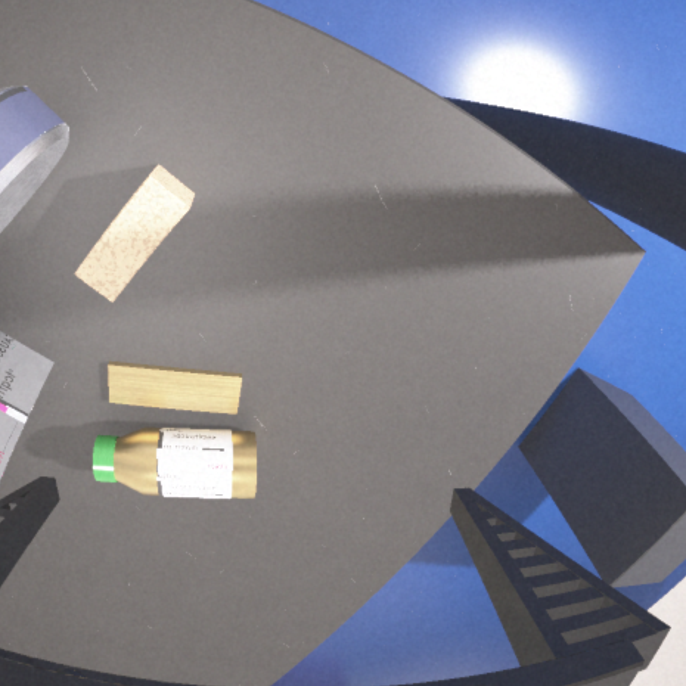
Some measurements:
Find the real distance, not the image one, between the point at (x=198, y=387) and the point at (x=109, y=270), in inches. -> 4
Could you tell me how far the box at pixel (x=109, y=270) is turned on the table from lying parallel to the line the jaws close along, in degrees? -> 47
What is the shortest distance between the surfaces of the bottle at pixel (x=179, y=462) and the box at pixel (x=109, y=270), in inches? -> 4
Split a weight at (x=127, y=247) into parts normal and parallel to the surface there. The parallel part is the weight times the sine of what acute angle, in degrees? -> 0
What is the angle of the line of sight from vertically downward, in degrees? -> 33
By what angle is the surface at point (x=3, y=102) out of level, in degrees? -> 66
